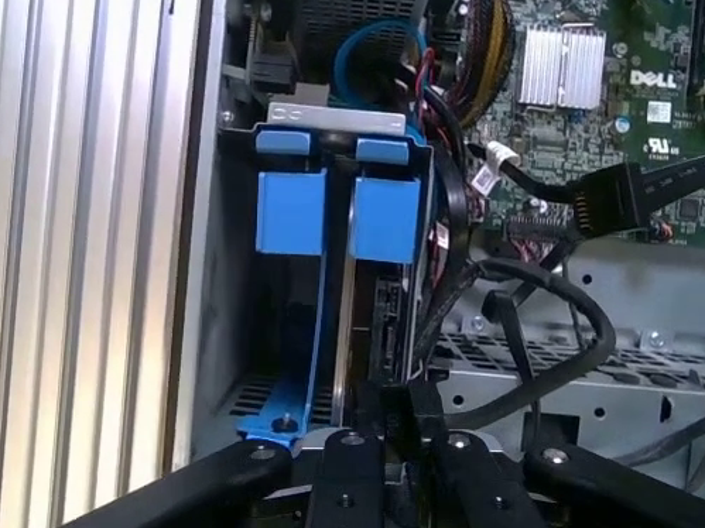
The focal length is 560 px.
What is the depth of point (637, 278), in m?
0.33
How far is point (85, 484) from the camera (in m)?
0.34
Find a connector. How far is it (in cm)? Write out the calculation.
Pixel: (609, 196)
Opposite edges: (602, 168), (615, 232)
Size in pixels = sqrt((615 - 602)^2 + (232 - 168)^2) = 65 px
Physical size ≈ 1.4 cm
Depth = focal length * physical size / size in pixels = 560 * 1.4 / 65 = 12.1 cm
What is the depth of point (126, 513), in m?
0.09
